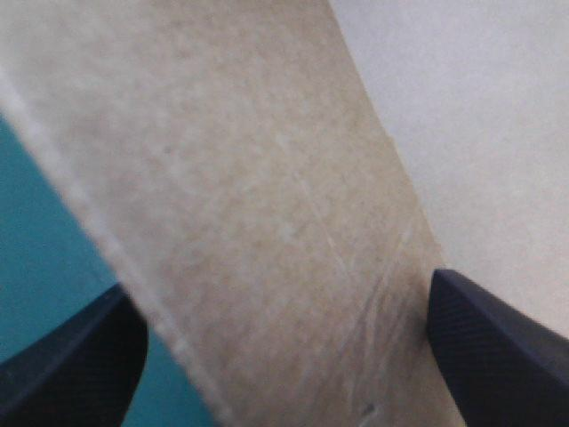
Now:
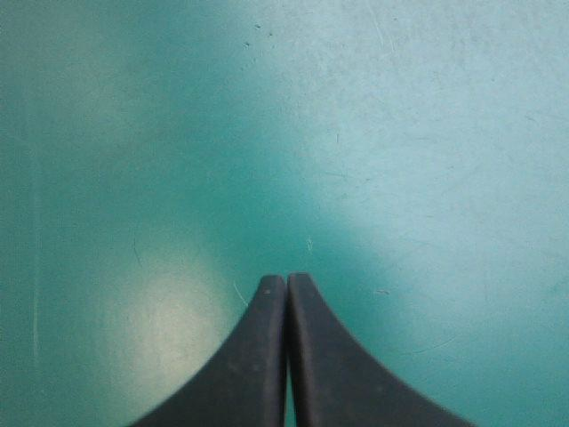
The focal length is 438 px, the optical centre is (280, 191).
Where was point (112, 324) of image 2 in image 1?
out of view
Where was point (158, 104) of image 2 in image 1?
out of view
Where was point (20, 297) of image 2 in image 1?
out of view
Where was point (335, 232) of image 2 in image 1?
out of view
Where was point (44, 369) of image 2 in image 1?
out of view
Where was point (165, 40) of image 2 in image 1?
out of view
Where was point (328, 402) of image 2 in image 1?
on the gripper
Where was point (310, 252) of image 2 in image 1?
out of view
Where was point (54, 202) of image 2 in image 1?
out of view
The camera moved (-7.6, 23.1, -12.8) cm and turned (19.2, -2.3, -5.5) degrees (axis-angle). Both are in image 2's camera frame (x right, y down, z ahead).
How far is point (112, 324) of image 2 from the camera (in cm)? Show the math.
Match in image 1: out of view, so can't triangulate
Depth by eye: about 28.9 cm
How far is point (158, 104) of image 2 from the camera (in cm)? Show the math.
Match in image 1: out of view, so can't triangulate
Depth by eye: about 30.1 cm
